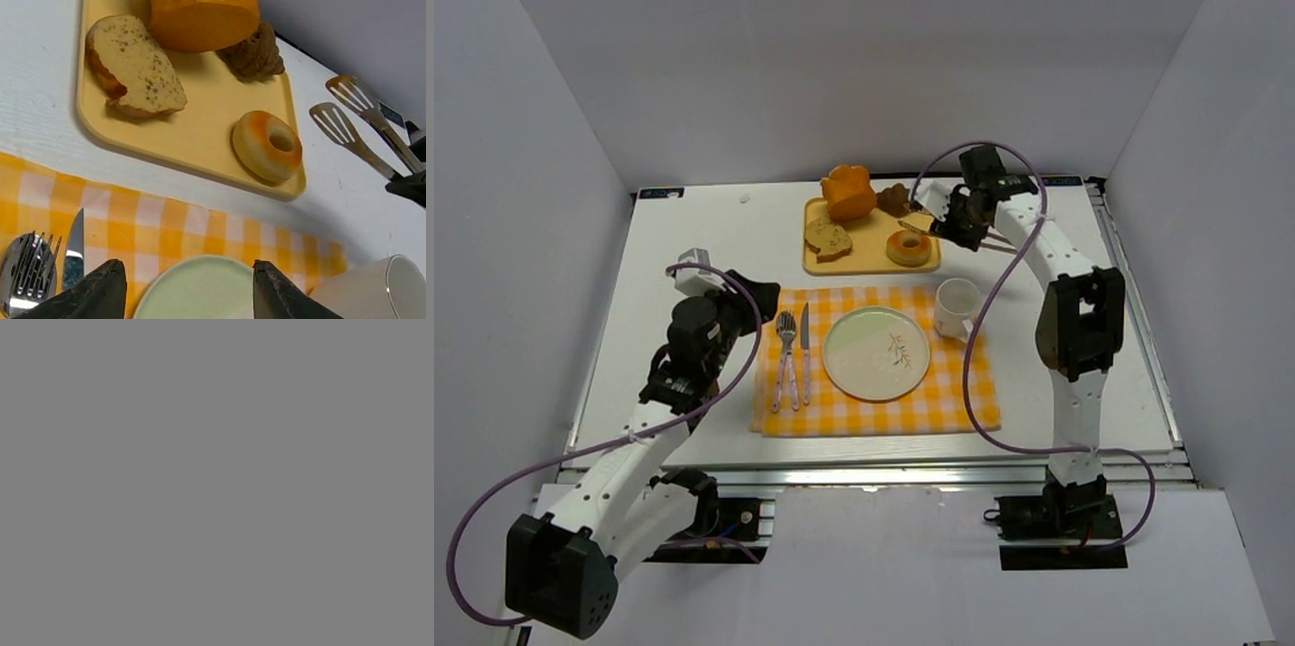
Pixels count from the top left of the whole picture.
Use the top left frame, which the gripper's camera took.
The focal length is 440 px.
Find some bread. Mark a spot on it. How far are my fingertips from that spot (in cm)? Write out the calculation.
Where the fingertips would meet: at (188, 270), depth: about 14.9 cm
Bread: at (135, 64), depth: about 42.8 cm
Forward = object depth - fingertip depth = 42.8 - 14.9 = 27.9 cm
Right of the fingertips: about -6.1 cm
Down from the fingertips: about -17.0 cm
Total distance = sqrt(forward^2 + right^2 + down^2) = sqrt(27.9^2 + (-6.1)^2 + (-17.0)^2) = 33.2 cm
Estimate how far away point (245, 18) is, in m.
0.444
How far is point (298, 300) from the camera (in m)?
0.103
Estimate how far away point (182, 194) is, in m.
0.445
